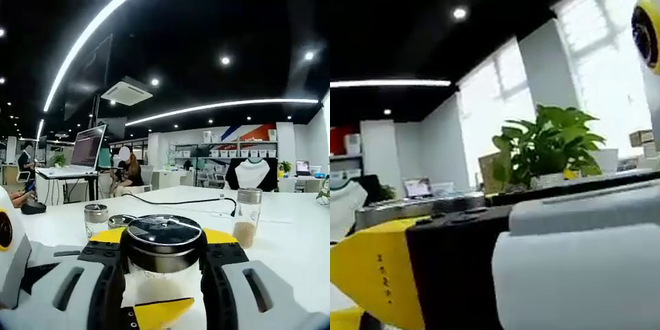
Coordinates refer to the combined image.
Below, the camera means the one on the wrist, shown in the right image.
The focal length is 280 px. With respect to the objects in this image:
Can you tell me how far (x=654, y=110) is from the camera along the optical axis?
0.101m

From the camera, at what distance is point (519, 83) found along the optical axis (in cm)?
335.4

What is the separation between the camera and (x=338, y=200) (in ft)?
3.469

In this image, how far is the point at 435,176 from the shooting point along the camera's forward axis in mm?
5459

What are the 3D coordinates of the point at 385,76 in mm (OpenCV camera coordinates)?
(-1742, -1501, 4106)

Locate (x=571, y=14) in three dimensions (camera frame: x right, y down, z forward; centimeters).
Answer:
(88.0, -157.9, 253.4)

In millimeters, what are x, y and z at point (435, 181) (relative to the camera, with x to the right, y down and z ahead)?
(-1214, 341, 5472)

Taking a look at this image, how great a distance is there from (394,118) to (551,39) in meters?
3.699

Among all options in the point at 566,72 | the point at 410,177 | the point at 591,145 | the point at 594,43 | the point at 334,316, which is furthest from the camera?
the point at 410,177

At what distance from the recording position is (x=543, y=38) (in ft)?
9.405

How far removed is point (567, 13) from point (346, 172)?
4.435 metres

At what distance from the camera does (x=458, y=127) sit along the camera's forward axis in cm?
460.8

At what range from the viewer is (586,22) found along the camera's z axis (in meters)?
2.416

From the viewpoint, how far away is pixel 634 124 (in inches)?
86.68

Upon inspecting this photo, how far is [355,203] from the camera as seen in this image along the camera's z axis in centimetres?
106.1

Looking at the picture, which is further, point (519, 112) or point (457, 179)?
point (457, 179)

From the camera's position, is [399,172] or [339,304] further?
[399,172]

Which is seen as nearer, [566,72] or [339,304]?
[339,304]

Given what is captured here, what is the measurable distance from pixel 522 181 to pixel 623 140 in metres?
1.804

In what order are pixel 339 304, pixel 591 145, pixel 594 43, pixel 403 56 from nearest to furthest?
pixel 339 304, pixel 591 145, pixel 594 43, pixel 403 56

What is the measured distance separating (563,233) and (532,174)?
85.9cm

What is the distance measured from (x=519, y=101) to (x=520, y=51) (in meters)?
0.627

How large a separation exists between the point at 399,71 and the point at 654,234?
179.68 inches
